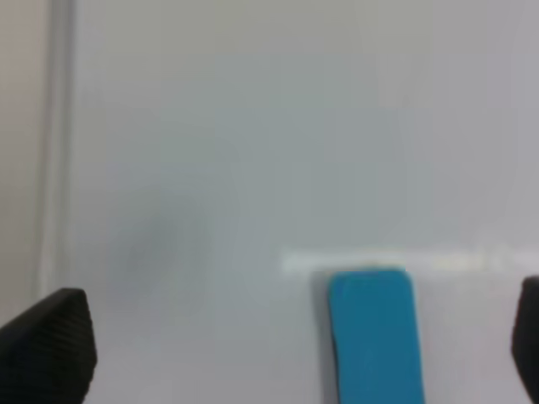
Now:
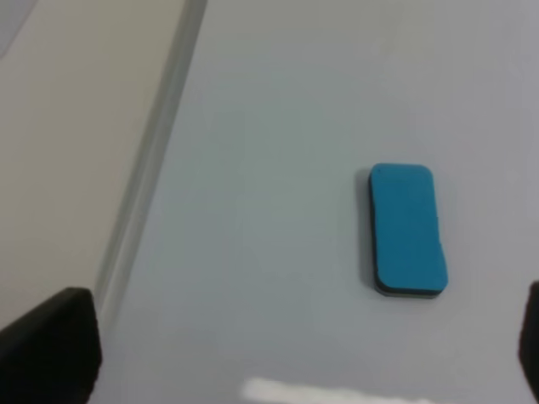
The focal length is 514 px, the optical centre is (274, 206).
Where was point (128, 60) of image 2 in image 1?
out of view
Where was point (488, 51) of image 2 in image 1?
[492, 19]
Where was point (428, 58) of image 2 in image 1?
[400, 48]
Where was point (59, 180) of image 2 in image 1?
out of view
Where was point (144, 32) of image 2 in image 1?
out of view
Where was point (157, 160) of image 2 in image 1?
[26, 286]
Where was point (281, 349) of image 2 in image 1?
out of view
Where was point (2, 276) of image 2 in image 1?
out of view
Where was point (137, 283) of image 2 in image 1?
out of view
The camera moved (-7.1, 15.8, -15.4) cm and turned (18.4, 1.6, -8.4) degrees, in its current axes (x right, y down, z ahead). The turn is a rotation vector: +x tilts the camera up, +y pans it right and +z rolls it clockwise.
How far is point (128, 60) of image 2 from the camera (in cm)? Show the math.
In image 1: out of view, so can't triangulate
Depth ≈ 49.0 cm
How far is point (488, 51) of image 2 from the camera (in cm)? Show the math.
In image 1: (492, 19)
Lens distortion: small
Without the rotation = (492, 19) rotated by (-18.4, -1.6, 8.4) degrees = (476, 222)
Disparity in y = 222 - 51 = 171 px
Pixels from centre = 222 - 206 = 16 px
Depth = (focal length · move down - pixels from centre · move ahead) / disparity = (514 · 15.8 - 16 · (-15.4)) / 171 = (8121.2 - (-246.4)) / 171 = 8367.6 / 171 = 48.9 cm
